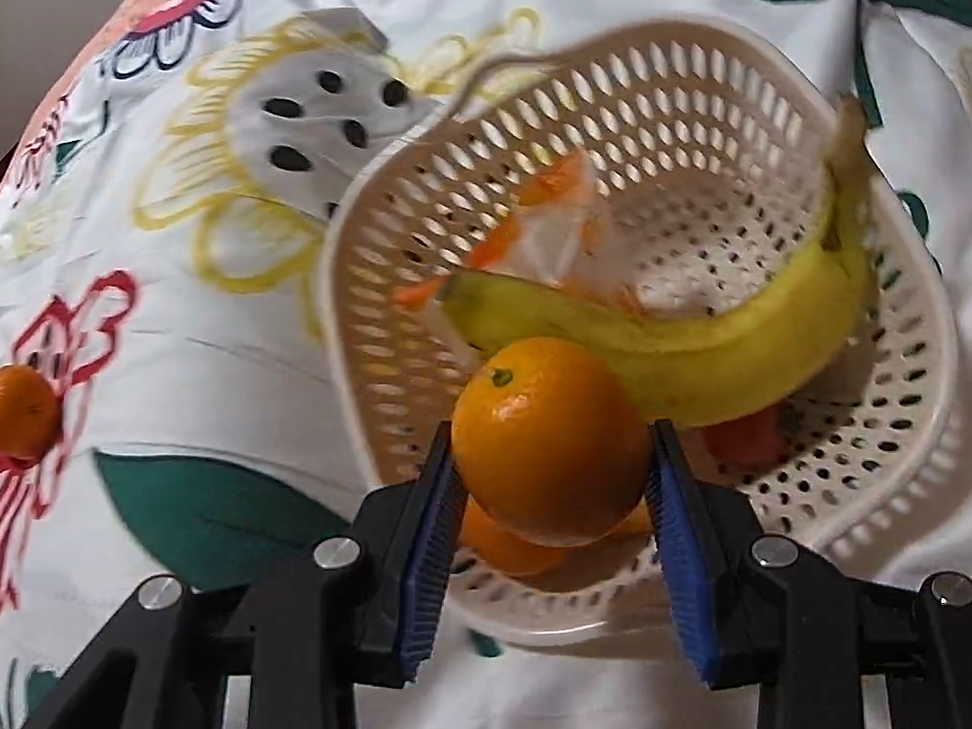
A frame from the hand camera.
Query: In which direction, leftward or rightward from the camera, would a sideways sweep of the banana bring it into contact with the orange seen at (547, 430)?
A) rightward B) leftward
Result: B
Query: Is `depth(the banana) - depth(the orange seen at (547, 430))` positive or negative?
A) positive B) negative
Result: A
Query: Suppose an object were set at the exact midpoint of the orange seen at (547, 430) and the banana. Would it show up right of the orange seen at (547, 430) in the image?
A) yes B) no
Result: A
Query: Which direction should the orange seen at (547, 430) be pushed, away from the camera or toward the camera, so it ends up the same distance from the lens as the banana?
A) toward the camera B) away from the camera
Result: B
